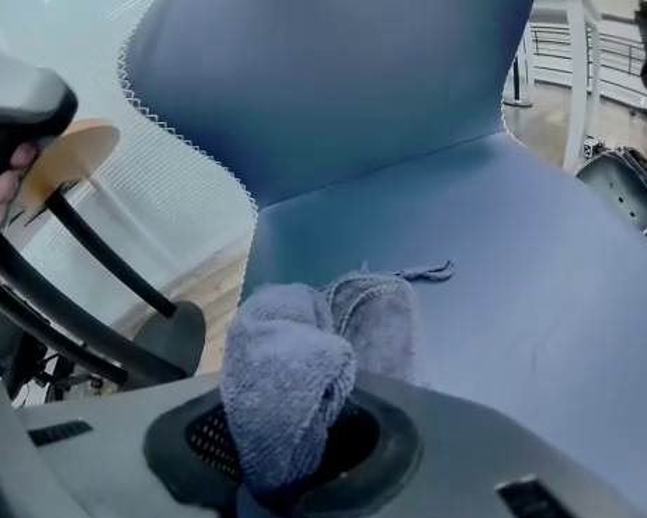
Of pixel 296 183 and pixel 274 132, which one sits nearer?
pixel 274 132

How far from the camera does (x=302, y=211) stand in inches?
9.52

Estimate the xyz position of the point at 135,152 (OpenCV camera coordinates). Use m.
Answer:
(-0.817, -0.480, 0.658)

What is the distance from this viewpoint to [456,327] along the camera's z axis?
0.119 metres

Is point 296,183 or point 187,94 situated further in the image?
point 296,183

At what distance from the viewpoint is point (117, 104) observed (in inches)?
19.82

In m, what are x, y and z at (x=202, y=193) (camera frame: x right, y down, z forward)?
(-0.595, -0.332, 0.924)

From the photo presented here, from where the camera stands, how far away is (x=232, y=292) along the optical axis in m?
0.836

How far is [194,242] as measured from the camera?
3.446 ft

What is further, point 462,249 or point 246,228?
point 246,228

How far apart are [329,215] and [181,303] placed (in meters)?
0.977

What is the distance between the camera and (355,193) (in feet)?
0.761

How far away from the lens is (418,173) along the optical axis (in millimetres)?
219

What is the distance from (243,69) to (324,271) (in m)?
0.206

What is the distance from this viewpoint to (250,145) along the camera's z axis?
20.9 cm

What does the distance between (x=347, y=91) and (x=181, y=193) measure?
1.008m

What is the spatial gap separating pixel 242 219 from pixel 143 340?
0.833 m
